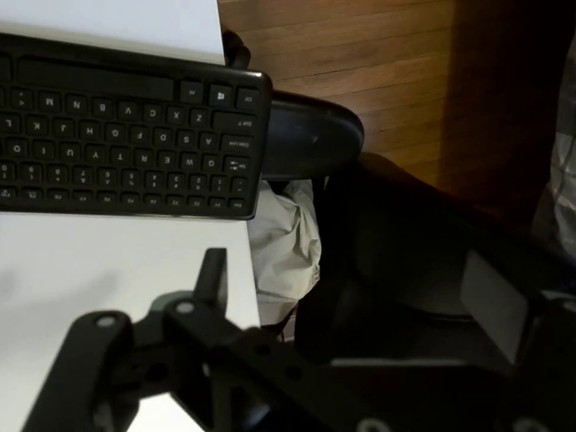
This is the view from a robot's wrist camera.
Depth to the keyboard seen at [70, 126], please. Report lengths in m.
Depth: 0.335 meters.

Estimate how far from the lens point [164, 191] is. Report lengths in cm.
Close to 38.2 centimeters.

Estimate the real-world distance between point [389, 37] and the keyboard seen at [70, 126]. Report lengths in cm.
~102.8 centimeters

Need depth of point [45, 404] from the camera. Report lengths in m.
The depth is 0.080 meters.

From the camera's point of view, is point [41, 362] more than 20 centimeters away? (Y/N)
Y.

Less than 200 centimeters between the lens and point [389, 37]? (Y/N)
Y.

